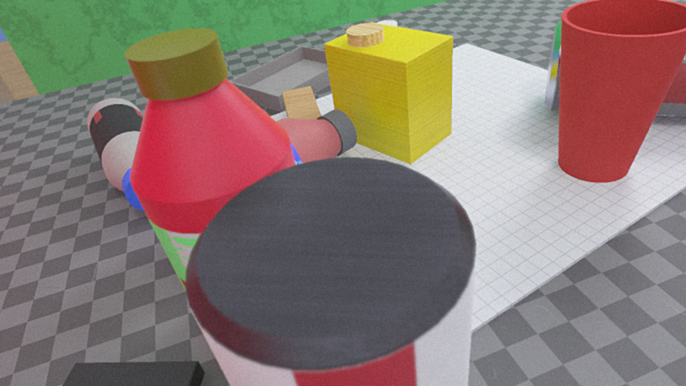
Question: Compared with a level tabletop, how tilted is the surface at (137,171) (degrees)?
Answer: 57

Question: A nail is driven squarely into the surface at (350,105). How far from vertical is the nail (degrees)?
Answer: 90

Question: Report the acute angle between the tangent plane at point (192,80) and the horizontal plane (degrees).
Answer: 90

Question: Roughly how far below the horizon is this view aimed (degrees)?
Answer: 36

